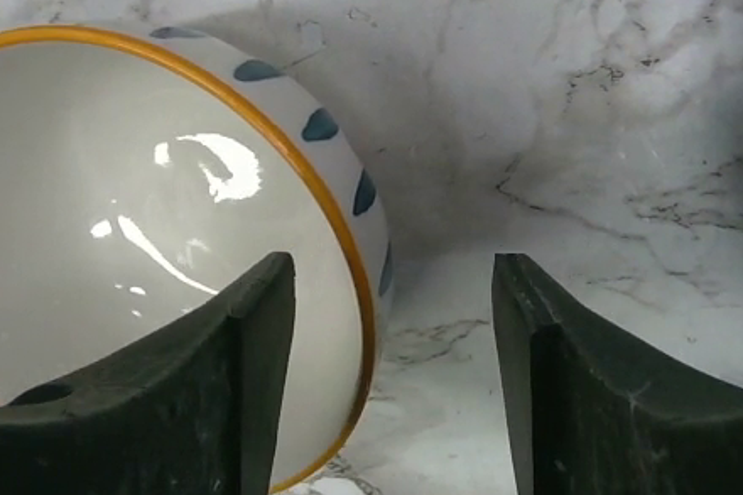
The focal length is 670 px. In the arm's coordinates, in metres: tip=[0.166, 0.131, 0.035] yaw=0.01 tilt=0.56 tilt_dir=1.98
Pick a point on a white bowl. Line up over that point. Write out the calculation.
White bowl: pixel (90, 178)
Where the gripper would land: (395, 263)
Offset right in the picture ≈ -0.082 m
Offset up in the picture ≈ 0.011 m
Picture right, in the arm's axes = (cos(yaw), sin(yaw)) = (cos(0.01), sin(0.01)) = (1.000, 0.010)
Picture up, in the arm's axes = (-sin(yaw), cos(yaw)) = (-0.010, 1.000)
Move = offset right × picture right + offset up × picture up = -0.082 × (1.000, 0.010) + 0.011 × (-0.010, 1.000) = (-0.082, 0.010) m
New position = tip + move = (0.166, 0.131) + (-0.082, 0.010) = (0.084, 0.141) m
Distance to move = √((-0.082)² + 0.010²) = 0.083 m
Already lined up (within 0.02 m)? 0.083 ≥ 0.02, so no
